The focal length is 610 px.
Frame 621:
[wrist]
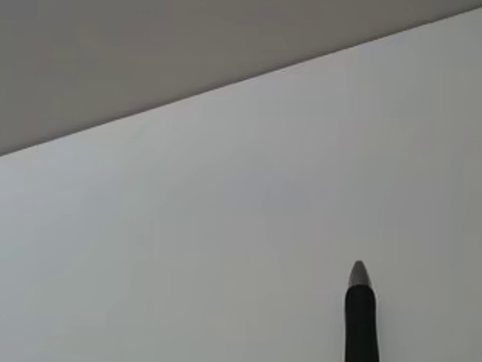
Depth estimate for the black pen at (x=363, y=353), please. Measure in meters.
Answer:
Roughly 0.203 metres.
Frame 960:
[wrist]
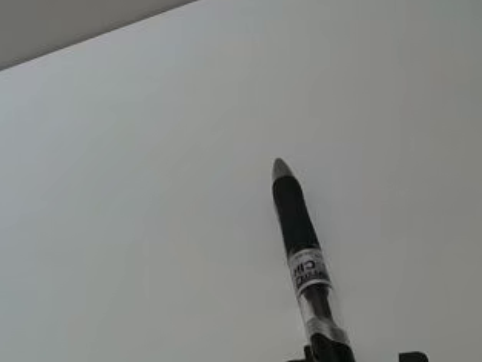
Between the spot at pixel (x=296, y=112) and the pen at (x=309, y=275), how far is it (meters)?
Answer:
Roughly 0.104 metres.
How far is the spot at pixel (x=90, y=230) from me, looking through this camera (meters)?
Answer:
Roughly 0.241 metres.
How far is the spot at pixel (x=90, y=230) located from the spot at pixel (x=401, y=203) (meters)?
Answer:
Roughly 0.122 metres.
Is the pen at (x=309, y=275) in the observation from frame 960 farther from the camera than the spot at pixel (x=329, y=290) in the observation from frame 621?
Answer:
No.
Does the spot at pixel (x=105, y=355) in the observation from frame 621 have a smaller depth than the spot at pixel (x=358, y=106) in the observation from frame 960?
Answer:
Yes.
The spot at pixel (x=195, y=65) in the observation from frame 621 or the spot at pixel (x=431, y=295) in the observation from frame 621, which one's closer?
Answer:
The spot at pixel (x=431, y=295) in the observation from frame 621.
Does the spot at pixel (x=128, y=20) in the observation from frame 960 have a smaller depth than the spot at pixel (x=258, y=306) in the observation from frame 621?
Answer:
No.
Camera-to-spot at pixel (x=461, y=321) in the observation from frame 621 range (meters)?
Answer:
Roughly 0.223 metres.
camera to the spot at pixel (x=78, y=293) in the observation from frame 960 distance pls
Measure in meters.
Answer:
Roughly 0.221 metres.
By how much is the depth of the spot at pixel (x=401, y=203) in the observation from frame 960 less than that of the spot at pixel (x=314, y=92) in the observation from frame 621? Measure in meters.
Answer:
0.116 metres.
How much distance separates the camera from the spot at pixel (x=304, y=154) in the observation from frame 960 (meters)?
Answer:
Roughly 0.265 metres.
